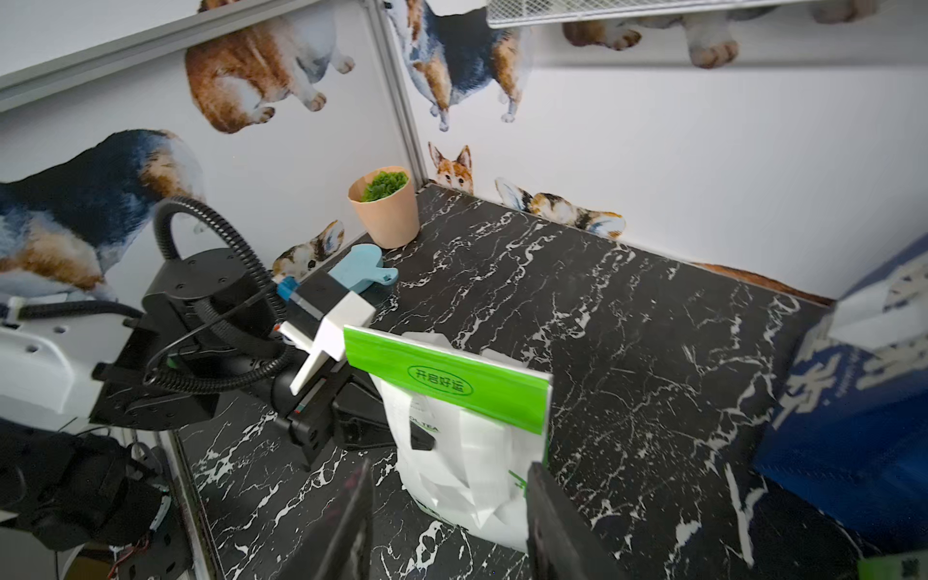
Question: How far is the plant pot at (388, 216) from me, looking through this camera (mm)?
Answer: 631 millimetres

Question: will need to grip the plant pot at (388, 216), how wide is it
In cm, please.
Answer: 12 centimetres

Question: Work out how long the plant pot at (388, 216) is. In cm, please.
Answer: 17 centimetres

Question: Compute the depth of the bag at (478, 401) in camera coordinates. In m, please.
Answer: 0.15 metres

